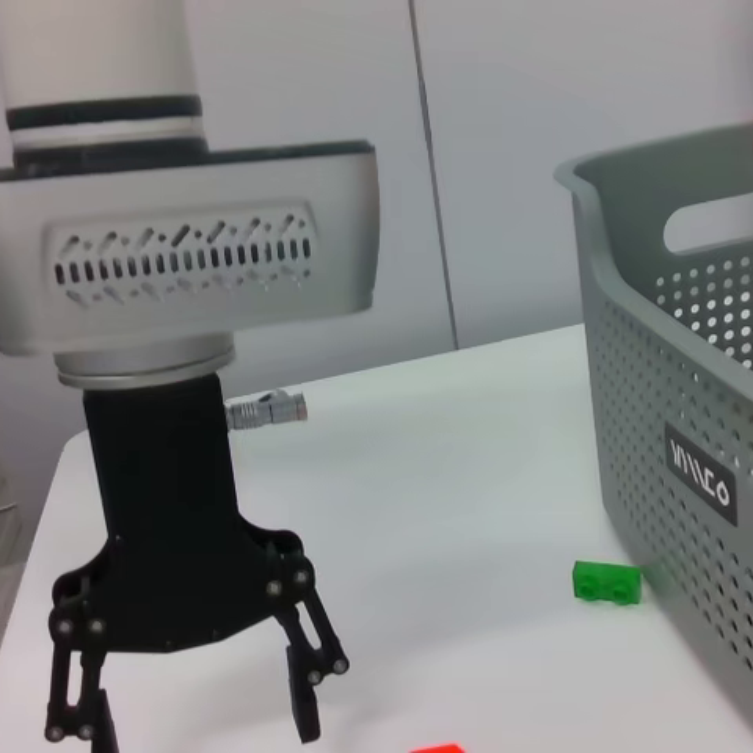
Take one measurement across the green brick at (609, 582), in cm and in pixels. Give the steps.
Real span ~ 3.1 cm
Edges: (573, 579), (640, 586)
Apparent span = sqrt((640 - 573)**2 + (586 - 579)**2) = 67 px
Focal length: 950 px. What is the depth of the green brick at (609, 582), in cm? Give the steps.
Depth = focal length * real span / apparent span = 950 * 3.1 / 67 = 44.0 cm
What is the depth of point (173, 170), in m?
0.27
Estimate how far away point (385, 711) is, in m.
0.42
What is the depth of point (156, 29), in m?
0.28
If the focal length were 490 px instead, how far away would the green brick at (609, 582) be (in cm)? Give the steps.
Depth = focal length * real span / apparent span = 490 * 3.1 / 67 = 22.7 cm
